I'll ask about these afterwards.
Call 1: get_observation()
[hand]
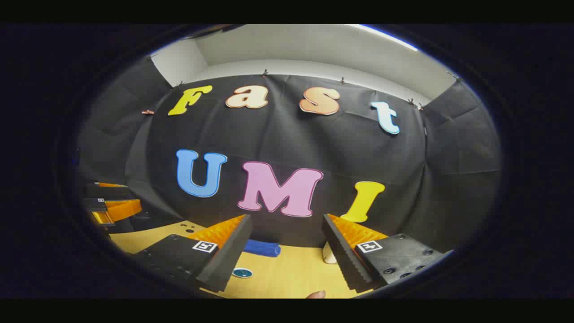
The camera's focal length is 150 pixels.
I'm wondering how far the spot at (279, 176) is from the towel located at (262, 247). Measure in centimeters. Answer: about 50.6 cm
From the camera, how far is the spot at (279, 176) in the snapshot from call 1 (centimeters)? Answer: about 76.7 cm
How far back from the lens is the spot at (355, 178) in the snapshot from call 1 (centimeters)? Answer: about 74.3 cm
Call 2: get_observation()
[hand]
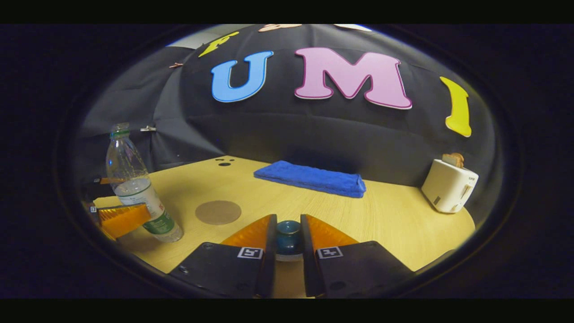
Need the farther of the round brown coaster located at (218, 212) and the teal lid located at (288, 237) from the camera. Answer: the round brown coaster
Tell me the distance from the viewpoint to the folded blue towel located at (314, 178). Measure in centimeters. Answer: about 44.0 cm
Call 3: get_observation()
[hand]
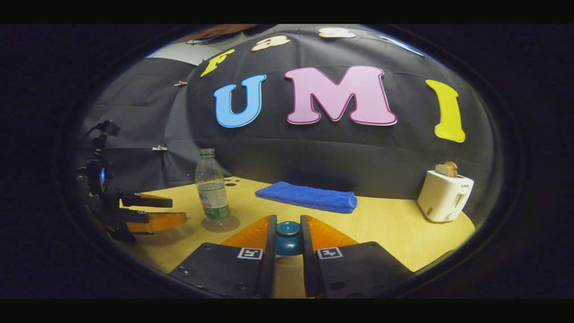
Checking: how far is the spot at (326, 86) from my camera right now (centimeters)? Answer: about 42.7 cm
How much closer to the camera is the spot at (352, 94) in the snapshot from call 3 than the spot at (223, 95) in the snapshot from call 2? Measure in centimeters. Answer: 15.7 cm
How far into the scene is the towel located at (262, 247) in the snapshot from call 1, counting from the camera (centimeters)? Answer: about 71.3 cm
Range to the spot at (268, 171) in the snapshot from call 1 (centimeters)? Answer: about 76.9 cm
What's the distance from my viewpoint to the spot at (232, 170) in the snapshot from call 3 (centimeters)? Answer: about 75.6 cm
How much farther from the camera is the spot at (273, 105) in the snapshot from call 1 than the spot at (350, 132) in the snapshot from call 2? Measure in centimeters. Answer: 40.9 cm
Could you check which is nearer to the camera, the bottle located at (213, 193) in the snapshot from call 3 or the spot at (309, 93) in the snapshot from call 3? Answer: the bottle located at (213, 193) in the snapshot from call 3
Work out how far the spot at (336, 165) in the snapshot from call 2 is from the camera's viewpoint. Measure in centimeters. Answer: about 50.6 cm
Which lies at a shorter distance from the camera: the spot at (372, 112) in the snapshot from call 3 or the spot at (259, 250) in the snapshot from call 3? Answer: the spot at (259, 250) in the snapshot from call 3
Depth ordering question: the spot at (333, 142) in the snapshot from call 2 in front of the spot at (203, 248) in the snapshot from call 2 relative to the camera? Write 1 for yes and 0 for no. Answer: 0
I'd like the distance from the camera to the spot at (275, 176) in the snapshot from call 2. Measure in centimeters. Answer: about 45.5 cm
